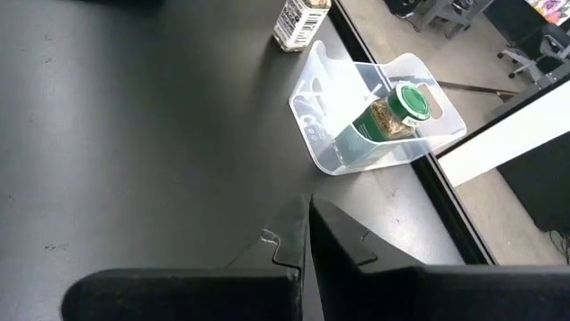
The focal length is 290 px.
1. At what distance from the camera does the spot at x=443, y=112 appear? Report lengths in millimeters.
About 392 mm.
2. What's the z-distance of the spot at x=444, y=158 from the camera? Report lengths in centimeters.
The camera is 136.4 cm from the spot at x=444, y=158.
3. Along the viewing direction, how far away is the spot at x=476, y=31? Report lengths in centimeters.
About 394.2 cm.
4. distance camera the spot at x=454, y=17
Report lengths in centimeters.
The depth is 311.2 cm.
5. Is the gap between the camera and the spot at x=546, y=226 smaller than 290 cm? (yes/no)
yes
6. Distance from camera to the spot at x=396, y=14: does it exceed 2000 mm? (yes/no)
yes
